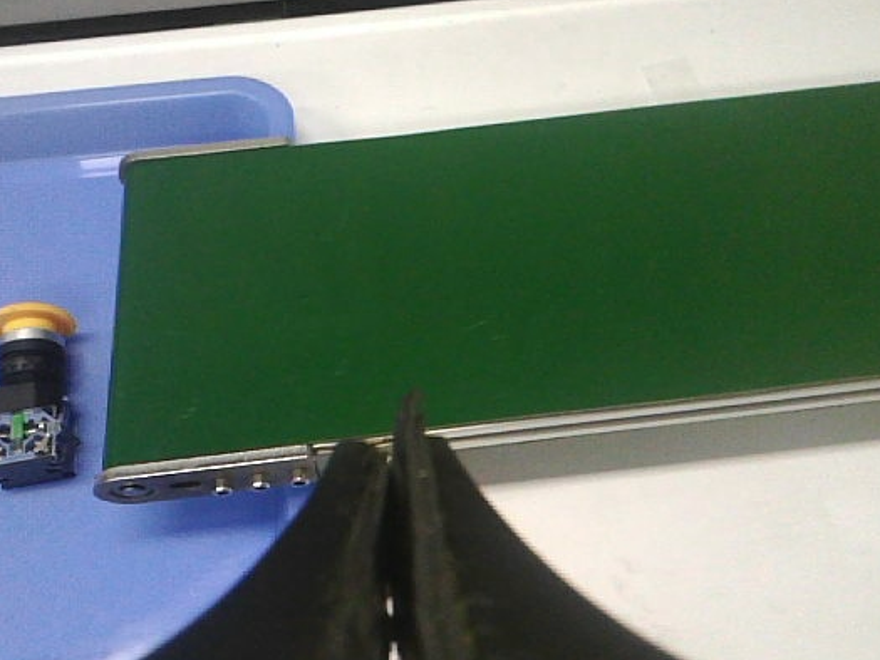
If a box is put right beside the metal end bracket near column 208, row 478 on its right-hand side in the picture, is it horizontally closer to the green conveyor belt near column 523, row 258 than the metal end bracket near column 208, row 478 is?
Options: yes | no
yes
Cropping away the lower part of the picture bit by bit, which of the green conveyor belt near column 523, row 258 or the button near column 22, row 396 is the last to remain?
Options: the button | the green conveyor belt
the green conveyor belt
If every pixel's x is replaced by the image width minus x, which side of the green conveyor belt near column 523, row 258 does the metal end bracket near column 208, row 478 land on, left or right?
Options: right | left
right
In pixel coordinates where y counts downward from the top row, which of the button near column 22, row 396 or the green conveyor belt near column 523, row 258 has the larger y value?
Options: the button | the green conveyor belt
the button
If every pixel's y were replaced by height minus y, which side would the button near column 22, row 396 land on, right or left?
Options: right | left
left
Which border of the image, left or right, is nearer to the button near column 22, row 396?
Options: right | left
left
